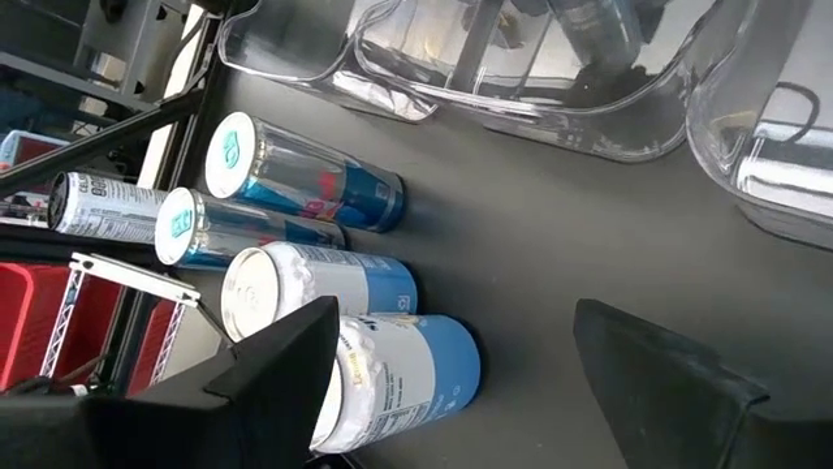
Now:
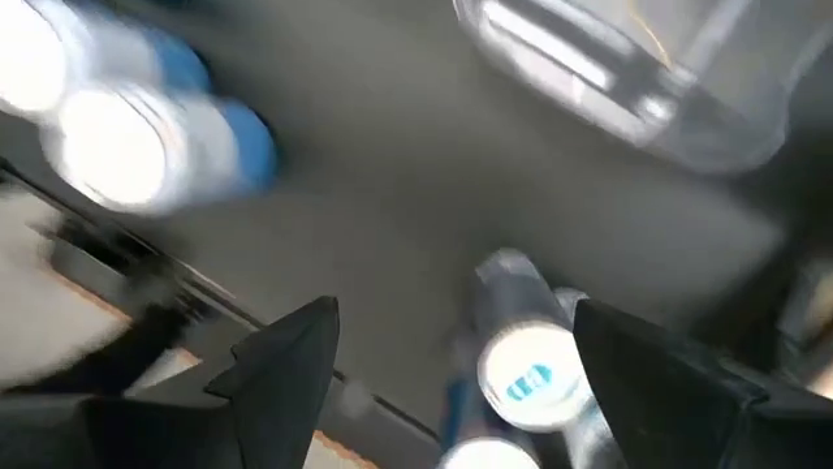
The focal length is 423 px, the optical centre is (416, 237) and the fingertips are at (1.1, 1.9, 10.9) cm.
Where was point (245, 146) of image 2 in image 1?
[449, 367]
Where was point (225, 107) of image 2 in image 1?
[429, 324]
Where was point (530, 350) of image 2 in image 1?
out of view
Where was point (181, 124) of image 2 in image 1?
[369, 350]
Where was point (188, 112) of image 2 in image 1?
[378, 333]
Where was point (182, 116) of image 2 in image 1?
[371, 339]
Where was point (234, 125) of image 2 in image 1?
[436, 344]
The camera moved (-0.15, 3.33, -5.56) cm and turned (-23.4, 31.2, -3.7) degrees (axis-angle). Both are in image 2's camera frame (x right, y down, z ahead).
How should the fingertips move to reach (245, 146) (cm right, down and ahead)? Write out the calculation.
Match in image 1: (449, 367)
Lens distortion: small
With the camera's turn undone = (449, 367) rotated by (23.4, -31.2, 3.7) degrees = (200, 184)
Parallax in x = 200 - 245 = -45 px
Pixels from centre = 200 - 416 = -216 px
Depth = (focal length · move right - pixels from centre · move ahead) / parallax = (423 · (-0.15) - (-216) · (-5.56)) / (-45) = (-63.45 - 1200.96) / (-45) = -1264.41 / (-45) = 28.1 cm
Right of the camera = (x - centre x) · depth / focal length = (245 - 416) · 28.1 / 423 = -11.4 cm
Down from the camera = (y - centre y) · depth / focal length = (146 - 237) · 28.1 / 423 = -6.0 cm
Offset = (right, down, depth) - fingertips = (-11.4, -6.0, 28.1) - (1.1, 1.9, 10.9) = (-12.5, -7.9, 17.2) cm
Between the fingers? no
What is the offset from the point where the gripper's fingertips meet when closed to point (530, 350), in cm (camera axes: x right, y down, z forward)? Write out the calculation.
Match in image 1: out of view, so can't triangulate
Estimated depth ≈ 19.4 cm
Right of the camera = (x - centre x) · depth / focal length = (530 - 416) · 19.4 / 423 = 5.2 cm
Down from the camera = (y - centre y) · depth / focal length = (350 - 237) · 19.4 / 423 = 5.2 cm
Offset = (right, down, depth) - fingertips = (5.2, 5.2, 19.4) - (1.1, 1.9, 10.9) = (4.1, 3.3, 8.5) cm
Between the fingers? no
